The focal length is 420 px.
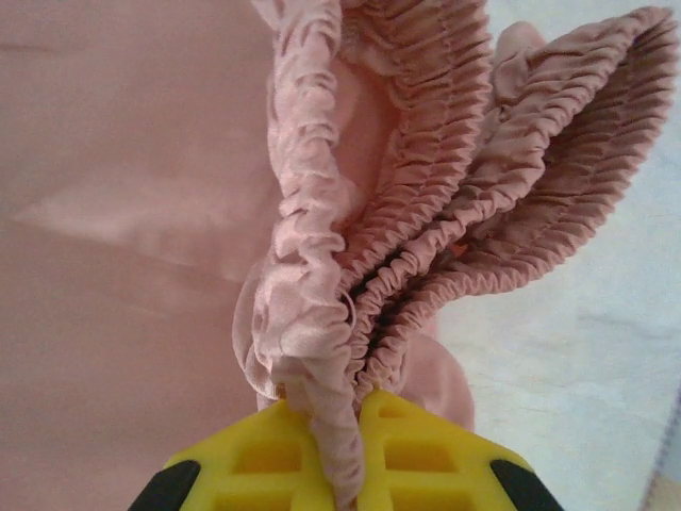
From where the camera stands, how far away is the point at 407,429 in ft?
0.24

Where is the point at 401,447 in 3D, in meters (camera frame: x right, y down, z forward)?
(0.011, 0.032, 0.071)

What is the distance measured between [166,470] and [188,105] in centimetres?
20.2

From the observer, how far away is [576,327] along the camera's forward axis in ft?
1.23

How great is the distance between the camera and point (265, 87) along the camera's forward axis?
237mm

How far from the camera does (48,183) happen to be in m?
0.20

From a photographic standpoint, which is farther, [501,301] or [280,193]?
[501,301]

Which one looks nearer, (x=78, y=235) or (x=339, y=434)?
(x=339, y=434)

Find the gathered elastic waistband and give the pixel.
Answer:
[426, 257]

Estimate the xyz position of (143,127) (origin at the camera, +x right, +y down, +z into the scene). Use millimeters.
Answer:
(-99, -67, 214)

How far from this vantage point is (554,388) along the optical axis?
372 millimetres

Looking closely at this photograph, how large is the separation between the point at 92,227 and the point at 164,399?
3.98 inches

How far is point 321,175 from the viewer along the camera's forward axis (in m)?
0.08

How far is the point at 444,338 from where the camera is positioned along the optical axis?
31.2cm

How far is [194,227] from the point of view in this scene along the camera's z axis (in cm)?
23.0

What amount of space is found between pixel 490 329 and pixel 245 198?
0.710ft

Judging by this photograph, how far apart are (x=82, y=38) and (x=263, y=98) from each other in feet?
0.30

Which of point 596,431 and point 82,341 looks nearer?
point 82,341
